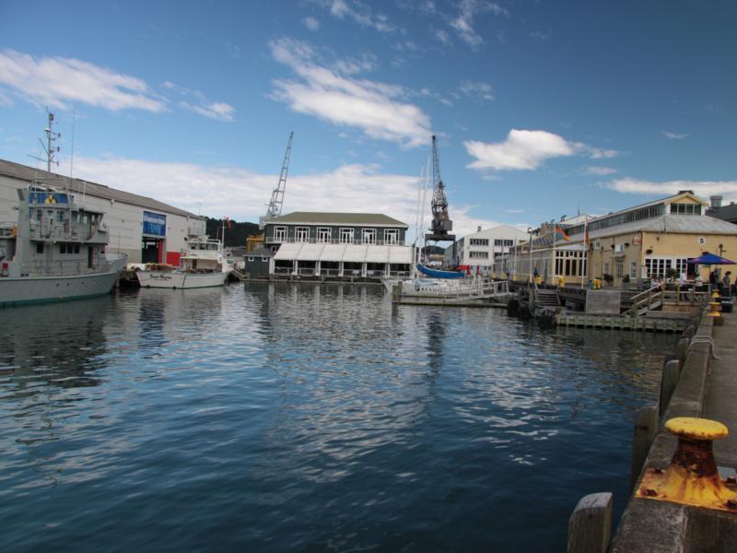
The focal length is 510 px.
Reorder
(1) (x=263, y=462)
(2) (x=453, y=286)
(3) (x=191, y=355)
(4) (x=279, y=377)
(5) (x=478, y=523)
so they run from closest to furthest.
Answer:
1. (5) (x=478, y=523)
2. (1) (x=263, y=462)
3. (4) (x=279, y=377)
4. (3) (x=191, y=355)
5. (2) (x=453, y=286)

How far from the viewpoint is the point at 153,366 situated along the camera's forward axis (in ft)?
53.4

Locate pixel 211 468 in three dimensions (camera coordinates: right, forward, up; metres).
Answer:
(-2.61, 8.57, -3.20)

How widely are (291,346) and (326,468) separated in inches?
483

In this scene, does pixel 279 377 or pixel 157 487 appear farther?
pixel 279 377

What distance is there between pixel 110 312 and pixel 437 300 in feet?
75.3

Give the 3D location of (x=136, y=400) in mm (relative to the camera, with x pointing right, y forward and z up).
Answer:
(-5545, 12382, -2974)

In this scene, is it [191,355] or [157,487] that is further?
[191,355]

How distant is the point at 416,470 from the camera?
859 cm

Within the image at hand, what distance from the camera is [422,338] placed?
929 inches

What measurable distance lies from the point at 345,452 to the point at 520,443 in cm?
345

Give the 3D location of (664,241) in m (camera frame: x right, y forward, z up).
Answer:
(20.89, 35.24, 2.43)

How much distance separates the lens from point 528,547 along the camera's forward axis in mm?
6334

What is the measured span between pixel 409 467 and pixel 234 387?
6.71 meters

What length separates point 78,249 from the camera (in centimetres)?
4070

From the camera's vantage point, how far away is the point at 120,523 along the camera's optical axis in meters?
6.86

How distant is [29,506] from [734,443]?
9.36 meters

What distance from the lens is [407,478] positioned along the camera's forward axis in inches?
325

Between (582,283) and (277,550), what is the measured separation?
43.2 m

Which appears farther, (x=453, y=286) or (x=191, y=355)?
(x=453, y=286)

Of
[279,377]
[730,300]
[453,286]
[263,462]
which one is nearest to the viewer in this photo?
[263,462]

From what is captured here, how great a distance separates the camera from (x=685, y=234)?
1384 inches

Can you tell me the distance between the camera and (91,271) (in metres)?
40.9
